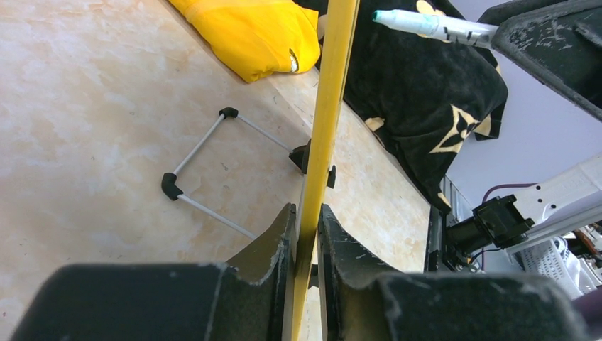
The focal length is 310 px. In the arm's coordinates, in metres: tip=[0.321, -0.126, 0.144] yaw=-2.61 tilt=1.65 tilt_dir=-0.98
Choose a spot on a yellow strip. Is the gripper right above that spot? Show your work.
Yellow strip: pixel (335, 79)
Spot straight below the gripper: (195, 303)
Gap right in the image: about -0.035 m, after correcting for the viewing angle (in raw pixels, the point is right of the landing spot)
Gap up in the image: about -0.007 m, after correcting for the viewing angle (in raw pixels, the point is above the landing spot)
Image right, in the arm's axes = (cos(yaw), sin(yaw)) = (cos(-2.61), sin(-2.61)) = (-0.862, -0.507)
Image up, in the arm's axes = (-sin(yaw), cos(yaw)) = (0.507, -0.862)
Move = gap right * image right + gap up * image up = -0.035 * (-0.862, -0.507) + (-0.007) * (0.507, -0.862) = (0.027, 0.024) m
Goal = tip + move = (0.321, -0.126) + (0.027, 0.024) = (0.348, -0.102) m
Distance to move = sqrt(0.027^2 + 0.024^2) = 0.036 m
Lined up (within 0.02 m)? 0.036 >= 0.02, so no
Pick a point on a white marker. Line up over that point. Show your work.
White marker: pixel (441, 28)
Spot straight below the gripper: (195, 303)
Gap right in the image: about 0.012 m
Gap up in the image: about 0.056 m
Image right, in the arm's axes = (cos(yaw), sin(yaw)) = (cos(-2.61), sin(-2.61)) = (-0.862, -0.507)
Image up, in the arm's axes = (-sin(yaw), cos(yaw)) = (0.507, -0.862)
Move = gap right * image right + gap up * image up = 0.012 * (-0.862, -0.507) + 0.056 * (0.507, -0.862) = (0.018, -0.054) m
Goal = tip + move = (0.321, -0.126) + (0.018, -0.054) = (0.339, -0.180) m
Distance to move = sqrt(0.018^2 + (-0.054)^2) = 0.057 m
Lined up already (within 0.02 m)? 0.057 >= 0.02, so no
